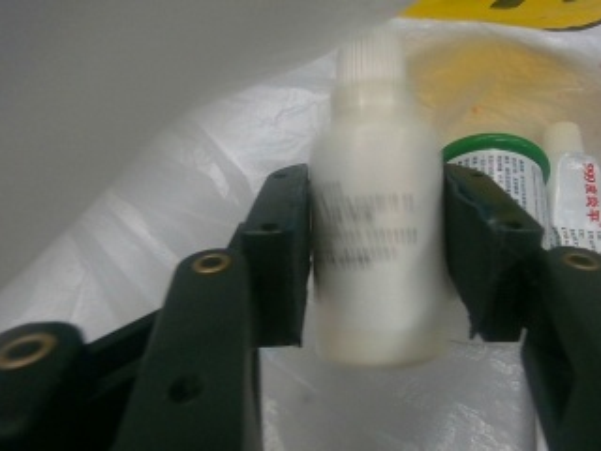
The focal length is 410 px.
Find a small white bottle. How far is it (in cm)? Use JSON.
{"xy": [376, 164], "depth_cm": 9.1}
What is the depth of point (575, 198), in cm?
14.0
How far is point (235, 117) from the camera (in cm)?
16.4
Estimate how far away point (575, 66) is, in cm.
19.5
